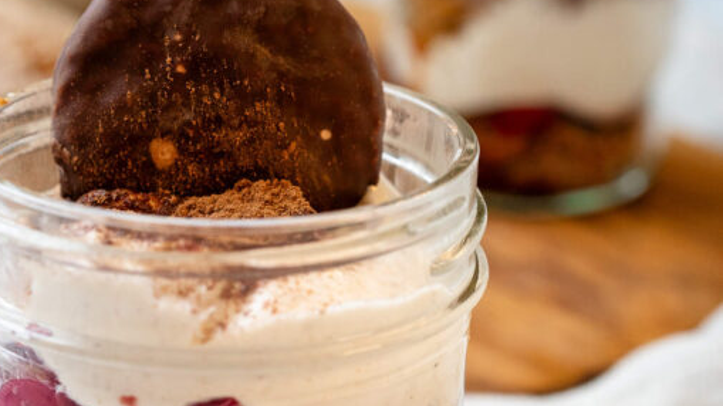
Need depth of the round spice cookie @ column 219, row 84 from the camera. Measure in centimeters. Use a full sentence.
The z-distance from the camera to the round spice cookie @ column 219, row 84 is 34cm.
